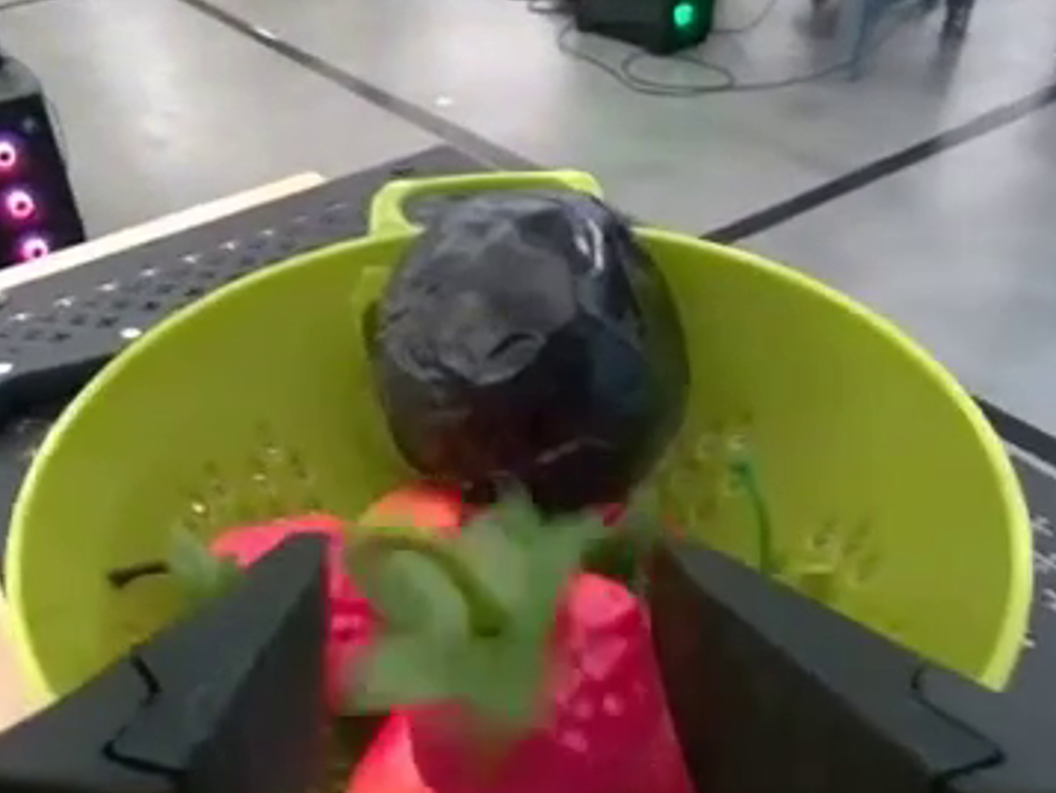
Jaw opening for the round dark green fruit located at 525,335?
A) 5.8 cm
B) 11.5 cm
A)
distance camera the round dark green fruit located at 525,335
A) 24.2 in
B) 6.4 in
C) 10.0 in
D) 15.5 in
B)
